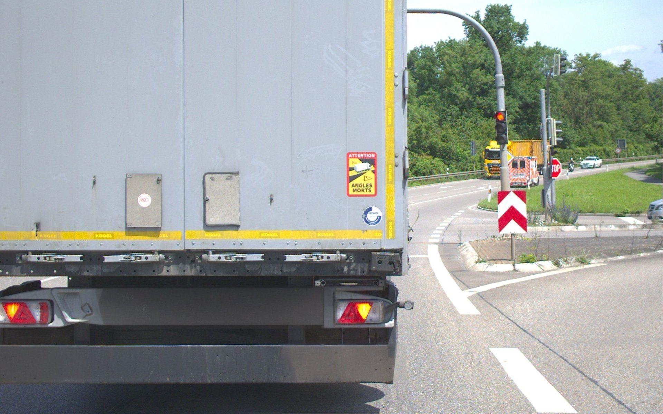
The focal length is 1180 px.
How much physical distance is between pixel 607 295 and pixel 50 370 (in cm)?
1081

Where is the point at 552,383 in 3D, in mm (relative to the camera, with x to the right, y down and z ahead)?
(1709, 1374, 9064)

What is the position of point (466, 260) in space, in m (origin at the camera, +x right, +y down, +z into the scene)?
(2.73, 1.15, 23.60)

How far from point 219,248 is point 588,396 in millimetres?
3238

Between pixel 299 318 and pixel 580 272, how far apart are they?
13885mm

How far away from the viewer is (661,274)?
19467 millimetres

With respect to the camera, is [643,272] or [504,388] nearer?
[504,388]

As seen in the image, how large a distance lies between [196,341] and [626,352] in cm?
454

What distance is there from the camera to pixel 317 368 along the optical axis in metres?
6.74

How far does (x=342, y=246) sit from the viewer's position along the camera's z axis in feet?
21.7

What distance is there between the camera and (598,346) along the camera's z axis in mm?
11169

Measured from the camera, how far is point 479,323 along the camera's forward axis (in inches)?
515

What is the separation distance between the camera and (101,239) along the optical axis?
6.70 metres

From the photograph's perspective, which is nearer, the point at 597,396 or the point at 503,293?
the point at 597,396

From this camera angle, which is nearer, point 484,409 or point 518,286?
point 484,409

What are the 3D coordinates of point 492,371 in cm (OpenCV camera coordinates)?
(134, 137, 970)

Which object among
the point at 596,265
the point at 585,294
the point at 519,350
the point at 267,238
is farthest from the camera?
the point at 596,265

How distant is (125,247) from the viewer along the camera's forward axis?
6.69m

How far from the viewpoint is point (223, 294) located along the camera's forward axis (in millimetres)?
10940

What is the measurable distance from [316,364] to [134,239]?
125 centimetres

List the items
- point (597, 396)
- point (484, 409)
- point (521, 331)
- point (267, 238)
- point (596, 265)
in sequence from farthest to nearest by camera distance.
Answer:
point (596, 265)
point (521, 331)
point (597, 396)
point (484, 409)
point (267, 238)

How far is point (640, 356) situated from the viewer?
10446mm

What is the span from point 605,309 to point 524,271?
590 cm
